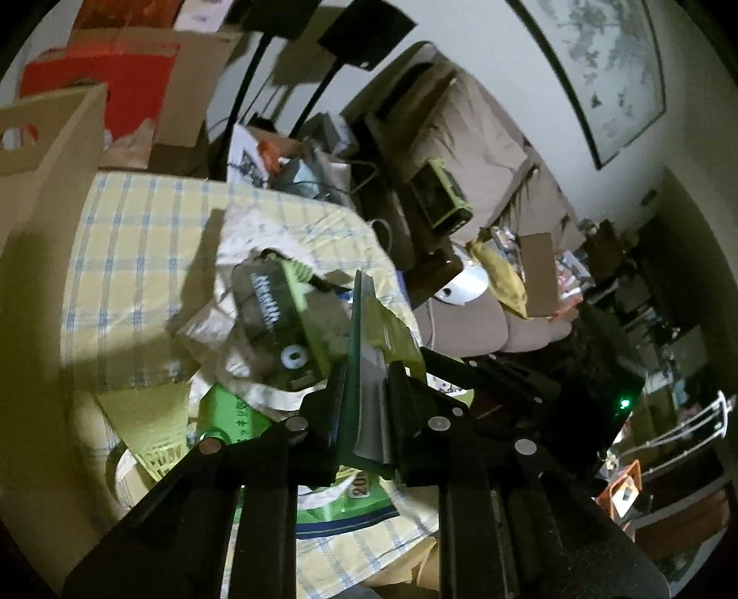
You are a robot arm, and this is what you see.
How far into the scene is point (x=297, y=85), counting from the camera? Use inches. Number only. 29.4
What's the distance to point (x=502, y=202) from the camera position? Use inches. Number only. 45.0
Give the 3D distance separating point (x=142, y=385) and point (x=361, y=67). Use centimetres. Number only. 85.3
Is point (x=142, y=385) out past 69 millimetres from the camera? Yes.
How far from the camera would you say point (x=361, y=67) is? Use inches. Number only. 23.8
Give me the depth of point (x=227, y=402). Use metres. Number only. 0.156
